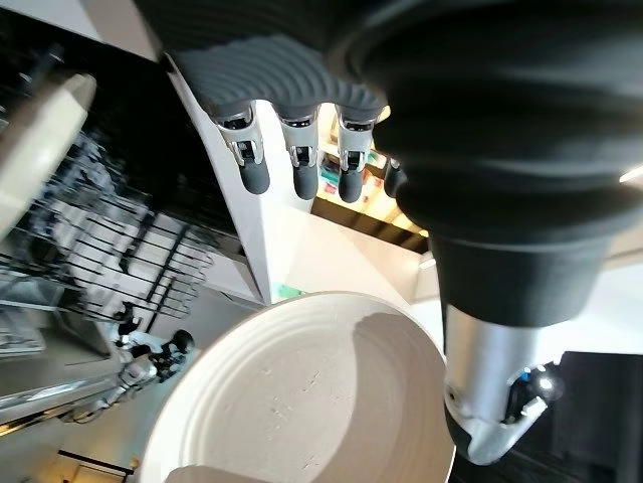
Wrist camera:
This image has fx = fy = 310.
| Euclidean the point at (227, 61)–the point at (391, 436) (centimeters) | 23.3 |
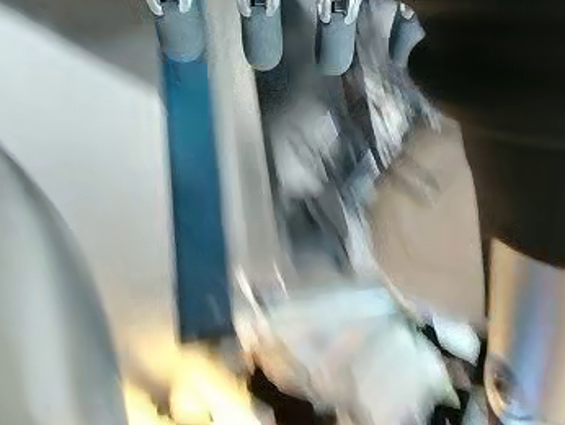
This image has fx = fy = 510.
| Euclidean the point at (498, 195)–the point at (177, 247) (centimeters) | 37.5 |
